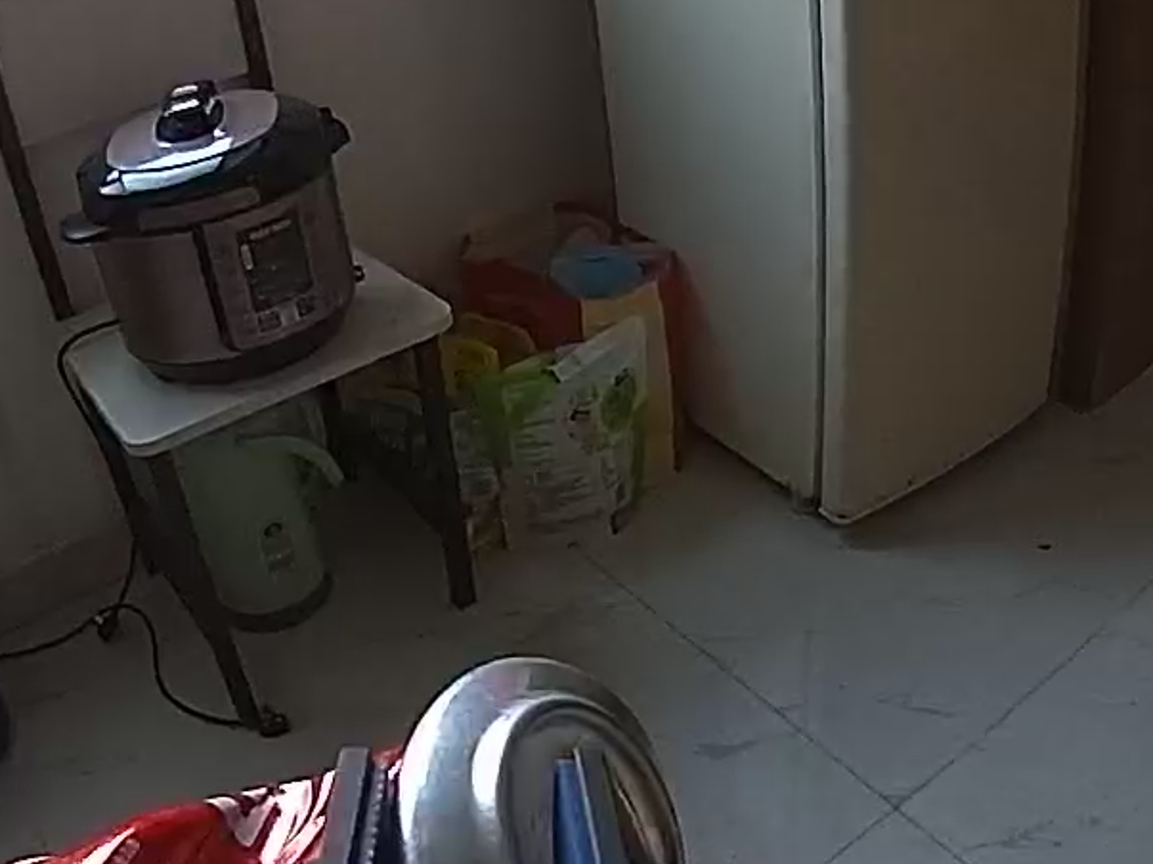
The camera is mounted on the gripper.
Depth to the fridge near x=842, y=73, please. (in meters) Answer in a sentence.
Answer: Relative to the camera, the fridge near x=842, y=73 sits at a depth of 1.151 m.
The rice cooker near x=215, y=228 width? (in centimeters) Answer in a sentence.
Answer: The true width of the rice cooker near x=215, y=228 is 28.7 cm.
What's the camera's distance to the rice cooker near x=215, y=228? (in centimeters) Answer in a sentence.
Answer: From the lens, the rice cooker near x=215, y=228 is about 110.6 cm away.
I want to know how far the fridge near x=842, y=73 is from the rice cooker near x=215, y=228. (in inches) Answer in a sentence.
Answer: The fridge near x=842, y=73 and the rice cooker near x=215, y=228 are 26.3 in apart.
